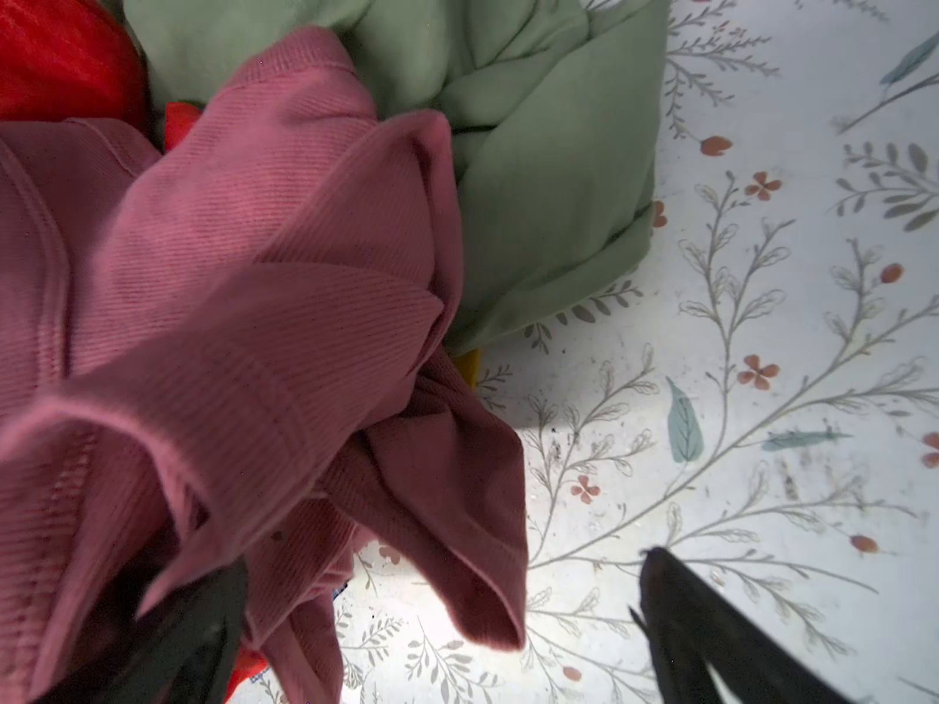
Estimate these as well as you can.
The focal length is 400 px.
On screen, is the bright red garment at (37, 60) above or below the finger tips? above
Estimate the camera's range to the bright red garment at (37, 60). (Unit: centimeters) 14.7
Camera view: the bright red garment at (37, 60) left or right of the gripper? left
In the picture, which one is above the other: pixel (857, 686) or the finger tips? the finger tips
